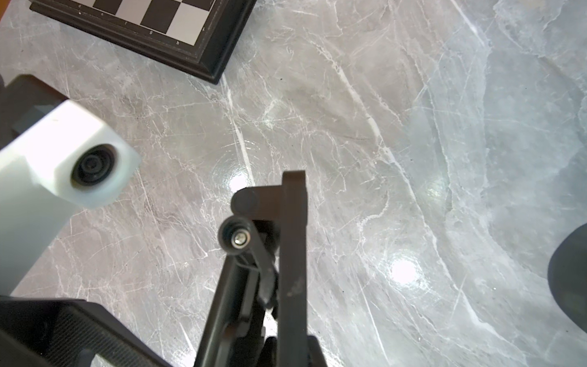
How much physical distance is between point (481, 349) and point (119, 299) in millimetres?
337

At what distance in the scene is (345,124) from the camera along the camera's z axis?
0.27 metres

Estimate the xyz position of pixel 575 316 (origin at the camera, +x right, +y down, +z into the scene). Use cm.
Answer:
(21.3, 9.4, 20.4)

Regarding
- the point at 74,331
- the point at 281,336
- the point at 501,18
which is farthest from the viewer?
the point at 501,18

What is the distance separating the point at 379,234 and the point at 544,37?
0.712ft

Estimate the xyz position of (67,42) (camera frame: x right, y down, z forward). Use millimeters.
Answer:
(-294, -170, 360)

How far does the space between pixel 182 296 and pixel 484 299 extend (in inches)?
10.63

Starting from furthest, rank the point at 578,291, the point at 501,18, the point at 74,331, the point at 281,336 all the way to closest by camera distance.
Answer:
1. the point at 501,18
2. the point at 578,291
3. the point at 74,331
4. the point at 281,336

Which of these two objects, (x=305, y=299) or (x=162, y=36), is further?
(x=162, y=36)

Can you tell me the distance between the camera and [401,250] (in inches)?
9.32

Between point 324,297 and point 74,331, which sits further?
point 324,297

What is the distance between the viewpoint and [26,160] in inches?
3.75

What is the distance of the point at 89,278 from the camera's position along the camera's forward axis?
0.29 meters

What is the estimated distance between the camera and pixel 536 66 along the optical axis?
24.4 centimetres

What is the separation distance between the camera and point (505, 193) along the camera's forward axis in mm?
230

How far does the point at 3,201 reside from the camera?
93 mm

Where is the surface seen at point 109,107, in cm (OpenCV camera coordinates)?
(-21.9, -8.3, 32.7)

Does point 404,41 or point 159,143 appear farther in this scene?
point 159,143

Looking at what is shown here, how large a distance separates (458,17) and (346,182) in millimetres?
181

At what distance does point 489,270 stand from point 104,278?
14.52 inches

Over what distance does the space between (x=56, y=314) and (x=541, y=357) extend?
312 mm

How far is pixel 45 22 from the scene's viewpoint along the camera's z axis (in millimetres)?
375

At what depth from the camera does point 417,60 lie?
265 millimetres
